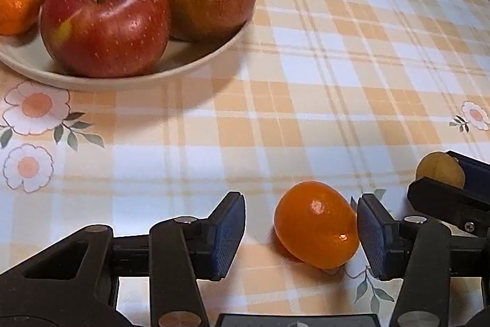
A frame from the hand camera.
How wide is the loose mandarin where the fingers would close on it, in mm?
~39 mm

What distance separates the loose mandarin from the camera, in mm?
~155 mm

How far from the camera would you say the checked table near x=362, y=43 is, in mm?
~318 mm

